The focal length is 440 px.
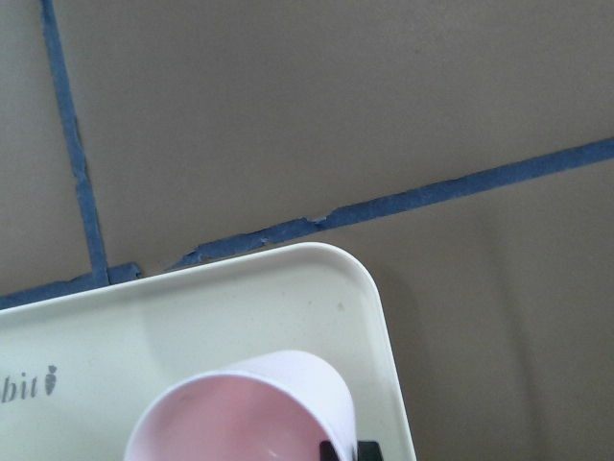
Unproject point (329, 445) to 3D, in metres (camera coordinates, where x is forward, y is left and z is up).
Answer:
(0.165, -0.008, -0.080)

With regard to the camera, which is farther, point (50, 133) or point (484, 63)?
point (50, 133)

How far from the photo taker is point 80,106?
26.4 centimetres

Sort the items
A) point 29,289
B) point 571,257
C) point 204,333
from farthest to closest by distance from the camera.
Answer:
1. point 29,289
2. point 204,333
3. point 571,257

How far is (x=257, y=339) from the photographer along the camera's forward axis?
237 mm

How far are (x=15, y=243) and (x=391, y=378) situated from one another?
233 millimetres

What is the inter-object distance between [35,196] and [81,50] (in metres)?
0.09

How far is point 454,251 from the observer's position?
0.23m

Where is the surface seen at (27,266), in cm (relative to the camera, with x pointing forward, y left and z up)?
(26.5, 16.8, -2.2)

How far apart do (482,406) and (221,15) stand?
9.88 inches

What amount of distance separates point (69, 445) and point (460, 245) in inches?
9.61

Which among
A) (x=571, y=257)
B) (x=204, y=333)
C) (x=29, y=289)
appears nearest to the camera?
(x=571, y=257)

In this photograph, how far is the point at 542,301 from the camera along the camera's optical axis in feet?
0.71

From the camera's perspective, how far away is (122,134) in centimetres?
25.8

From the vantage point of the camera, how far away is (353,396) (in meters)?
0.23

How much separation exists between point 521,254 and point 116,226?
220 millimetres

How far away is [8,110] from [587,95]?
32.7 centimetres

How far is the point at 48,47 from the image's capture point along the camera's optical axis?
269 mm

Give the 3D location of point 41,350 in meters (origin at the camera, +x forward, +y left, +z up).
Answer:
(0.257, 0.155, -0.070)

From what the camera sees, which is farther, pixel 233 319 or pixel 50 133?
pixel 50 133

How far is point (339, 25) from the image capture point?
23.9 cm

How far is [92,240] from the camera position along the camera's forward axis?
0.849 ft
